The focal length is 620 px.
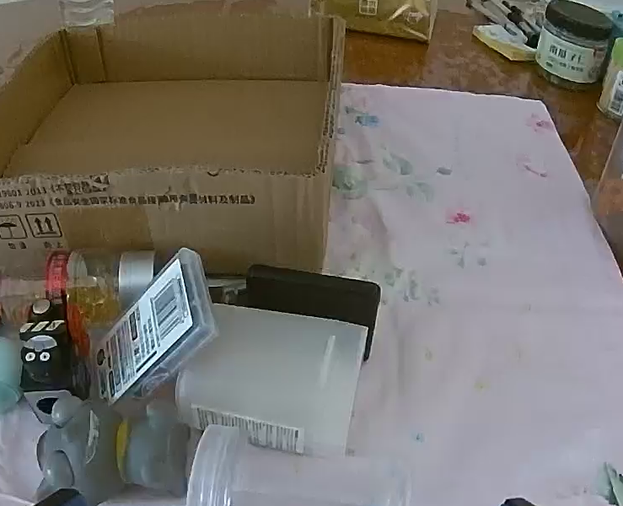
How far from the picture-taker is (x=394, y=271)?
388mm

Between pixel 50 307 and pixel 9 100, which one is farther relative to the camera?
pixel 9 100

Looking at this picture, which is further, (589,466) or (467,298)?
(467,298)

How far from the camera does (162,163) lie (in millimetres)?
434

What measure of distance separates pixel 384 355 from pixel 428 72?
351mm

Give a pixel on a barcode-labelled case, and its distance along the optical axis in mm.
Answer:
(156, 329), 289 mm

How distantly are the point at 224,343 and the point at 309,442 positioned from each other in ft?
0.201

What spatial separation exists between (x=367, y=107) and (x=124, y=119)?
0.202 m

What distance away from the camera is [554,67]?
590mm

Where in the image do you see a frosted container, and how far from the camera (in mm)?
(274, 384), 281 mm

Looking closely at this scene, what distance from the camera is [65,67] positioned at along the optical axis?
52.1cm

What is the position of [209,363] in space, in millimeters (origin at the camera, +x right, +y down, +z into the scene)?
(-47, 50, 285)

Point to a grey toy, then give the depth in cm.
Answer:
(101, 451), 25.1 cm

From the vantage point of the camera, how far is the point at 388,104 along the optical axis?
1.758ft

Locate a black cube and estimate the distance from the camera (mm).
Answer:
(46, 356), 276 mm

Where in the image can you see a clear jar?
(299,502)

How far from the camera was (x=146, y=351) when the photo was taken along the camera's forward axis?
0.945 feet

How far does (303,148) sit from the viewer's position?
1.466 ft

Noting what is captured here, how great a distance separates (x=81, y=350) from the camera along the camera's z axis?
0.302 metres

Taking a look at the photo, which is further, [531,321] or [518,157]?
[518,157]

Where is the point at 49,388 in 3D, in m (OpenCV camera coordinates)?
(-0.126, 0.062, 0.277)

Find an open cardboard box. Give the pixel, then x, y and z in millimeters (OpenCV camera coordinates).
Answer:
(139,215), at (-94, -22, 338)

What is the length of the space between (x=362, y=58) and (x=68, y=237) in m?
0.371
